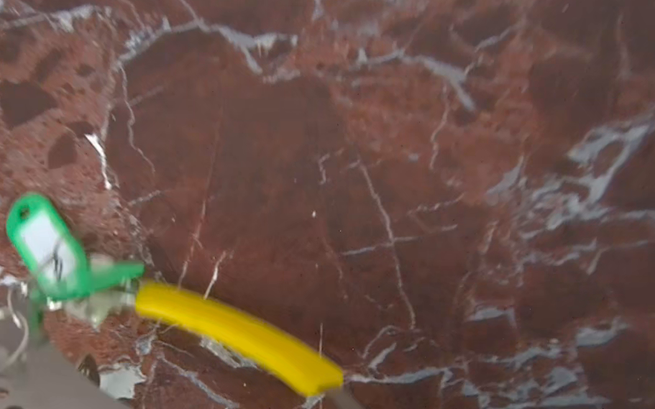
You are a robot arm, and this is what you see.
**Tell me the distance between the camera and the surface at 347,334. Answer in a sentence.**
In this image, the depth of the surface at 347,334 is roughly 18.4 centimeters.

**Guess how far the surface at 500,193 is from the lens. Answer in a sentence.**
The scene depth at the surface at 500,193 is 20.9 centimeters.

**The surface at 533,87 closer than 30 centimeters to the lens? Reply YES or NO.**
YES.

